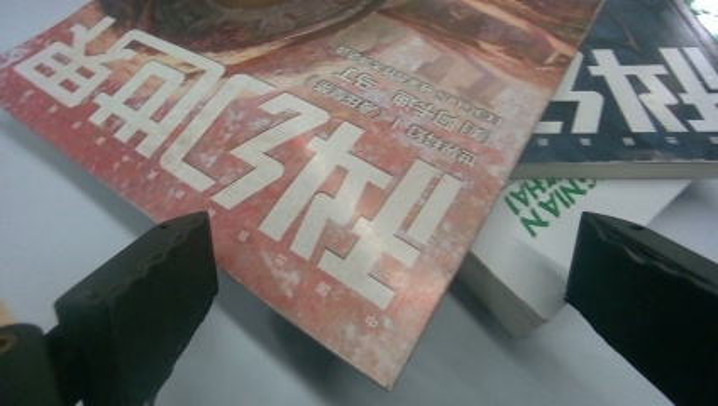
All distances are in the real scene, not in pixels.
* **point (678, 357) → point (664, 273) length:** 15 mm
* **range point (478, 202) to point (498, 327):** 42 mm
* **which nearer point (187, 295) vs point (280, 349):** point (187, 295)
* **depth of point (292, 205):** 100 mm
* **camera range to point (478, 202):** 96 mm
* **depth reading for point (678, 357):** 63 mm
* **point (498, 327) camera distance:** 111 mm
